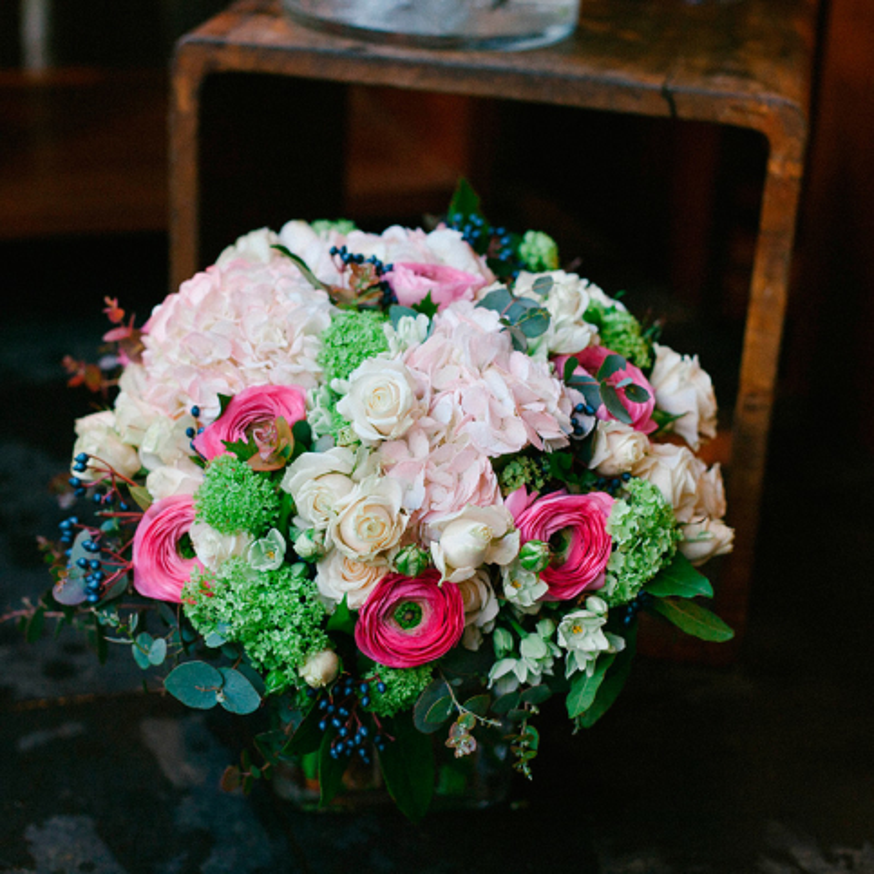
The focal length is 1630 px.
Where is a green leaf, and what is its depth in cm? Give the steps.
Position in the image: (409, 768)
Edges: (402, 713), (417, 820)
Size in the image = √((417 − 402)² + (820 − 713)²) = 108 px
Real size ≈ 5.6 cm
Distance = focal length × real size ÷ size in the image = 1630 × 5.6 ÷ 108 = 84.5 cm
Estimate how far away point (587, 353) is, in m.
0.888
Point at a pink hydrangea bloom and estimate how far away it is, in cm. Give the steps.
Position in the image: (234, 335)
Edges: (147, 379), (326, 295)
Size in the image = √((326 − 147)² + (379 − 295)²) = 198 px
Real size ≈ 10.5 cm
Distance = focal length × real size ÷ size in the image = 1630 × 10.5 ÷ 198 = 86.4 cm
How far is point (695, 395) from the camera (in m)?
0.901
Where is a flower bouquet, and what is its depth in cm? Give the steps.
Position in the image: (389, 493)
Edges: (47, 541), (715, 476)
Size in the image = √((715 − 47)² + (541 − 476)²) = 671 px
Real size ≈ 34.3 cm
Distance = focal length × real size ÷ size in the image = 1630 × 34.3 ÷ 671 = 83.3 cm
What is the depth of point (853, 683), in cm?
111.5
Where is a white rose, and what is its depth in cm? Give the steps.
Position in the image: (684, 393)
Edges: (659, 344), (708, 437)
Size in the image = √((708 − 659)² + (437 − 344)²) = 105 px
Real size ≈ 5.8 cm
Distance = focal length × real size ÷ size in the image = 1630 × 5.8 ÷ 105 = 90.0 cm
